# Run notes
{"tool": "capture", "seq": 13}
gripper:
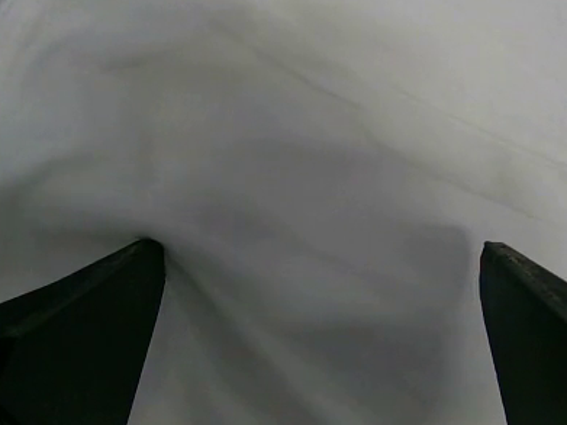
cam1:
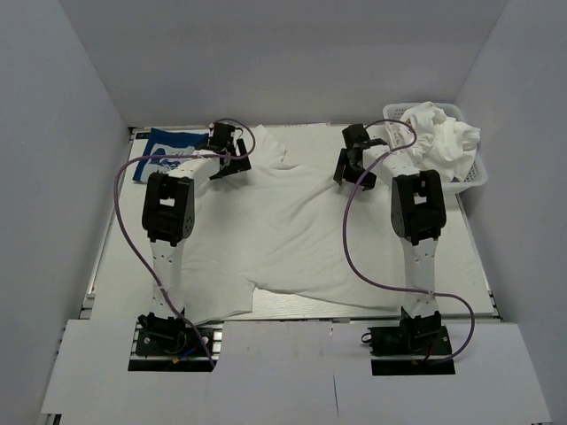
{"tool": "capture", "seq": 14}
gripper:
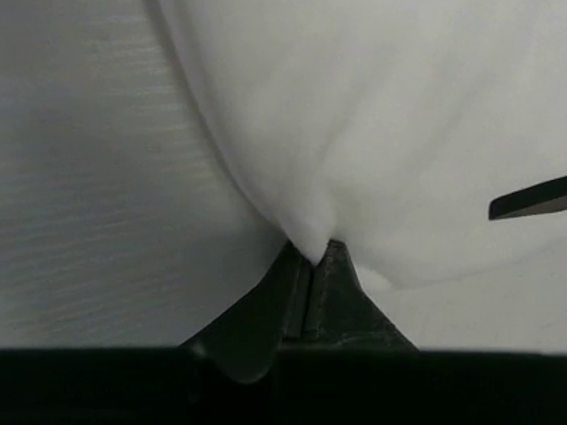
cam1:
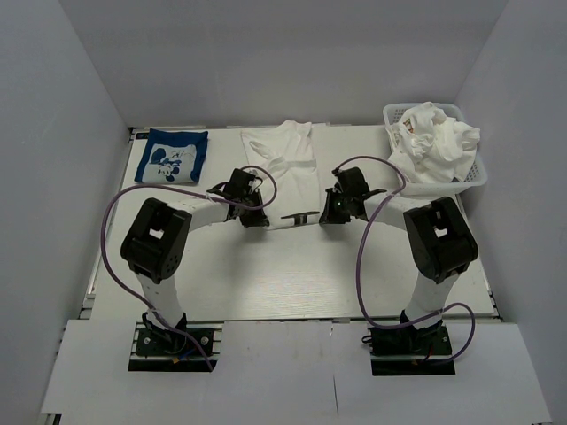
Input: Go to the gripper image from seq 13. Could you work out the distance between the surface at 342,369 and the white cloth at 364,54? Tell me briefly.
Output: Somewhere around 9 cm.
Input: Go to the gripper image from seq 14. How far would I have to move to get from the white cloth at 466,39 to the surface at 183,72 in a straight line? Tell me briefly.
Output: Roughly 6 cm.
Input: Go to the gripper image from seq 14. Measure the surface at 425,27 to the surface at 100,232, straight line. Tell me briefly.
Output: It's about 8 cm.
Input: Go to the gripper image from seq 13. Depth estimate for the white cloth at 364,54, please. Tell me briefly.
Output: Roughly 14 cm.
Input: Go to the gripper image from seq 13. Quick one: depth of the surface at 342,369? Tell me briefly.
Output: Looks like 17 cm.
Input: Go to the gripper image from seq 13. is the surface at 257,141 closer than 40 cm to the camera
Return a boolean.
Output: True
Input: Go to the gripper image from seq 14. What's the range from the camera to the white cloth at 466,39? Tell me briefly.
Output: 13 cm, roughly.
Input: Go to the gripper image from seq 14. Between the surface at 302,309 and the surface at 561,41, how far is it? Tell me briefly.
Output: 10 cm
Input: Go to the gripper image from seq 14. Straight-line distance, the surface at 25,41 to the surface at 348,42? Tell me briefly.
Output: Approximately 6 cm.
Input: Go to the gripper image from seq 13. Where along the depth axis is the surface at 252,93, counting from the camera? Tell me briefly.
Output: 15 cm or so.
